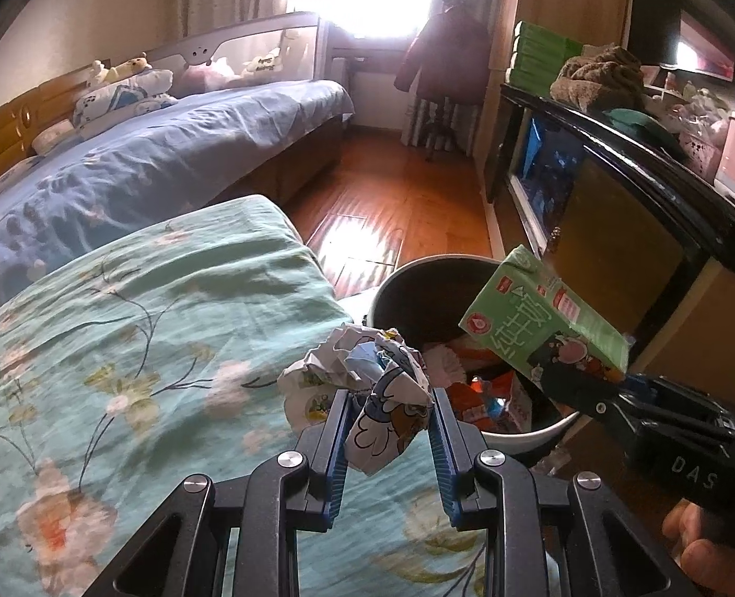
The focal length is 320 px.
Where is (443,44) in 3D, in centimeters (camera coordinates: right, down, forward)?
(41.6, -153.7, 145.0)

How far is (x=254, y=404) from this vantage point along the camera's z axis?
0.17 metres

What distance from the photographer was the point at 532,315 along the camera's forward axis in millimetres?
137

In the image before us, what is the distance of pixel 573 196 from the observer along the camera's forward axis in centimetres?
48.8

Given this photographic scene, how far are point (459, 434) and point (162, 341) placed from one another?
213mm

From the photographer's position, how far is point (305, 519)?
64mm

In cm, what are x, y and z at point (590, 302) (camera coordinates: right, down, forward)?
(34.1, 0.2, 41.1)

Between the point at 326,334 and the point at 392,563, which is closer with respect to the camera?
the point at 392,563

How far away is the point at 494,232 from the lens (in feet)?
3.88

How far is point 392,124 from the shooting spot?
2299 mm

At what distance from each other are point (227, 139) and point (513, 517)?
2.965 feet

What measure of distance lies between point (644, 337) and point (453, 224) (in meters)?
1.13

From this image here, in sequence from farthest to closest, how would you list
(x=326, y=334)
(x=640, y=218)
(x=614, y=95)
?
(x=614, y=95) > (x=640, y=218) > (x=326, y=334)

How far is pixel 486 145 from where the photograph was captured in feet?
5.32

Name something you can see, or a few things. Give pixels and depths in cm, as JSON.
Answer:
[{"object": "floral bedspread", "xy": [140, 325], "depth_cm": 21.1}]

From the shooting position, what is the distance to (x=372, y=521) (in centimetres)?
12.9

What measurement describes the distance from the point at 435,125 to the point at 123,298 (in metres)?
2.33

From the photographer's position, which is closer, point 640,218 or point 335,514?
point 335,514
